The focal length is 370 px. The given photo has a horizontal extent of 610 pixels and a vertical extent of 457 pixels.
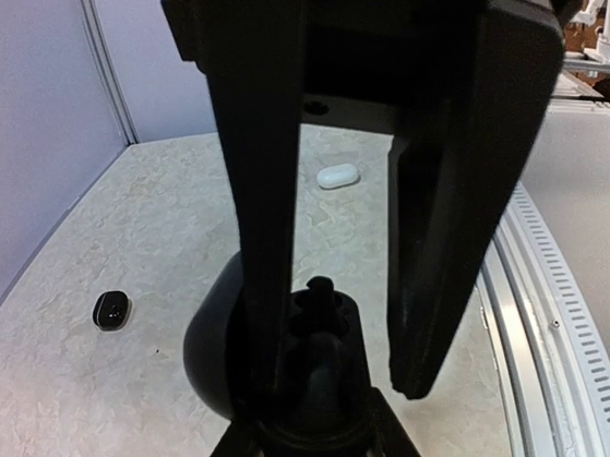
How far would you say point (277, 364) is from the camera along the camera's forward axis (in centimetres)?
6.6

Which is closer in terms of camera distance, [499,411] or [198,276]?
[499,411]

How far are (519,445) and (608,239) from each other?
1.065ft

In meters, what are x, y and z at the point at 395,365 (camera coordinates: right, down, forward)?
(0.018, 0.028, 0.071)

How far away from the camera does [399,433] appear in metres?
0.071

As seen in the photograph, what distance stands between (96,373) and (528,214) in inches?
23.38

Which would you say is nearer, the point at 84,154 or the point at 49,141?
the point at 49,141

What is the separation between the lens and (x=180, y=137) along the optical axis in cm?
83.8

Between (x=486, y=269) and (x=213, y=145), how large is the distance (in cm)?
59.7

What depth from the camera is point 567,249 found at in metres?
0.398

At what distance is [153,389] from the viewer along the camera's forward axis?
1.127 feet

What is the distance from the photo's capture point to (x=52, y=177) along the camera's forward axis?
646 millimetres

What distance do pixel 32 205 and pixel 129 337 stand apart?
407 millimetres

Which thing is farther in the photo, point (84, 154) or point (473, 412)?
point (84, 154)

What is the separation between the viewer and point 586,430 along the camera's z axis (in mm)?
232

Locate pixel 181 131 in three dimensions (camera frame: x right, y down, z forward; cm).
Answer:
(-32.0, -24.8, 90.2)

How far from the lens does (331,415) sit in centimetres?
6.5

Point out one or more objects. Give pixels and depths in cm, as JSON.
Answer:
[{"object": "black earbud", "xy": [322, 289], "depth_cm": 9.0}, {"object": "black charging case", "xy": [111, 311], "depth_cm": 41.2}]
